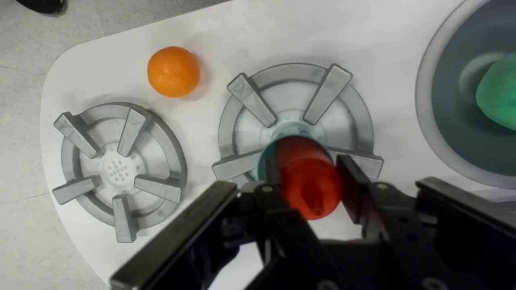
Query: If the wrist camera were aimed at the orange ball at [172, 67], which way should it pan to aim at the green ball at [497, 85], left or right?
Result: right
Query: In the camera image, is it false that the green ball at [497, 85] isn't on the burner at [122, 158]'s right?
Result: yes
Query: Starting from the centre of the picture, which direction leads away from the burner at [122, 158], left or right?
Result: right
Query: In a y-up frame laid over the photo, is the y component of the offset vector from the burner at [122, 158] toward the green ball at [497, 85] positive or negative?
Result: positive
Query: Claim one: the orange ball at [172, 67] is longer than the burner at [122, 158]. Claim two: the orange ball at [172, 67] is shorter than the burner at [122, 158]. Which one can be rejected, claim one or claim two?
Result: claim one
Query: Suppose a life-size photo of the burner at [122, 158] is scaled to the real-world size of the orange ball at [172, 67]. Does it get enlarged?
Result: no
